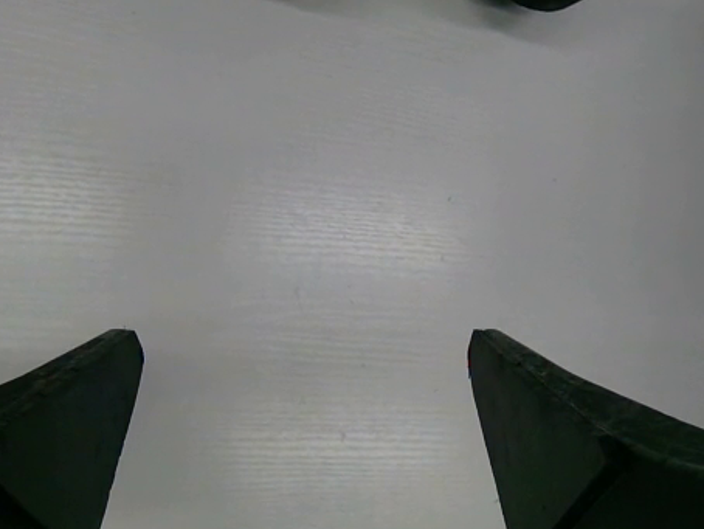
Let me know the depth of the point at (422, 182).
A) 18.9 cm
B) 34.7 cm
C) 63.4 cm
B
Determine the distance from the point at (422, 182) to the point at (489, 304).
A) 8.3 cm
B) 3.3 cm
C) 5.2 cm
A
How far does the camera sit from the point at (36, 196)?
A) 57.6 cm
B) 123.8 cm
C) 26.8 cm
D) 266.1 cm
C
Camera distance of the point at (93, 490)?
A) 11.9 cm
B) 6.0 cm
C) 8.5 cm
A
Estimate the distance from the camera to the point at (138, 245).
A) 128.6 cm
B) 77.8 cm
C) 47.1 cm
D) 28.5 cm
D
I want to know how far the point at (36, 196) is from the point at (138, 245).
A) 1.7 cm
B) 2.9 cm
C) 5.0 cm
C
